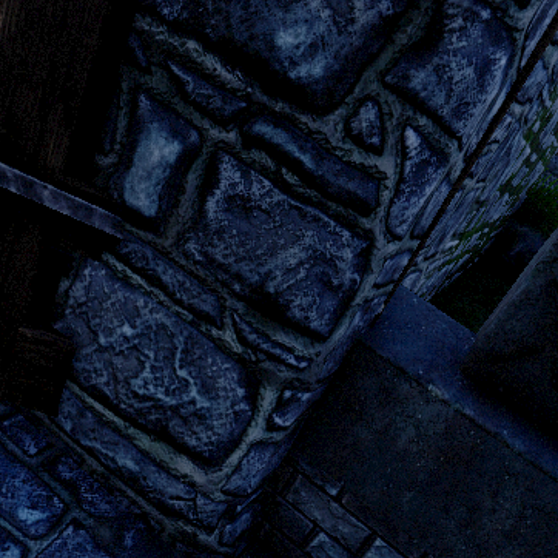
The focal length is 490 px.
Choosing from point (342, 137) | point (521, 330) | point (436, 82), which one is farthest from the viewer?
point (521, 330)

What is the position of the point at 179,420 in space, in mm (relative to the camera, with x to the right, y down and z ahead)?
(-330, 485, 1661)

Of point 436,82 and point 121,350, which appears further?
point 121,350

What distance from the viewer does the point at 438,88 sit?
1.18 metres

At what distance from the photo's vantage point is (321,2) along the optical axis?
4.17 feet

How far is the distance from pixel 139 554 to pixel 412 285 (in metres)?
2.45

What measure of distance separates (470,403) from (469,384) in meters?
0.15

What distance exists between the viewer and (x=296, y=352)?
4.72 ft

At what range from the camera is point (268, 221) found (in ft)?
4.62

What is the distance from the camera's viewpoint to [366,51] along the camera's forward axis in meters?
1.23

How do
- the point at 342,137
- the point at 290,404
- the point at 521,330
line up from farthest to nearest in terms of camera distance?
1. the point at 521,330
2. the point at 290,404
3. the point at 342,137

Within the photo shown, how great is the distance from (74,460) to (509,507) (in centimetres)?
164

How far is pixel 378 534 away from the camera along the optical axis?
170 cm

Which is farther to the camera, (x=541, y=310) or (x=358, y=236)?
(x=541, y=310)

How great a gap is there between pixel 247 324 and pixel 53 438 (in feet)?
3.58

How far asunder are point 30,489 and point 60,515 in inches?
6.0

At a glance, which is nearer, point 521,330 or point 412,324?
point 521,330

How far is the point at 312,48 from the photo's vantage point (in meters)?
1.29

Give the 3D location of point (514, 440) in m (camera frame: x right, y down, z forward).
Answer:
(0.76, 0.52, 1.47)

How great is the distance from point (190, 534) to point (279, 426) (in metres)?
0.59

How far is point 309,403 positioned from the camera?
1.64 meters

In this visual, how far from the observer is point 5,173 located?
1.62 meters

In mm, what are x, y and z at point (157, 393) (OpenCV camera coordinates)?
(-404, 401, 1692)
